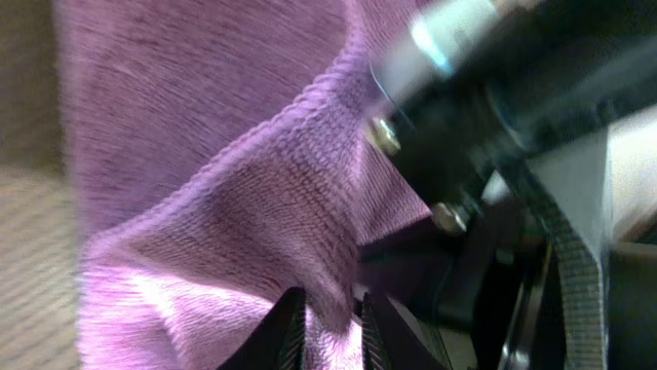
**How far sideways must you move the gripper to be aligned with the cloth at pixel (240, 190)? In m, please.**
0.033 left

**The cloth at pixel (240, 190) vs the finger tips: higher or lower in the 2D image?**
higher

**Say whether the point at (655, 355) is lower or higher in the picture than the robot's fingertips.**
lower

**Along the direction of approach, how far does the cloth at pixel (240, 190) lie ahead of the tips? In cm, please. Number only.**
4.0

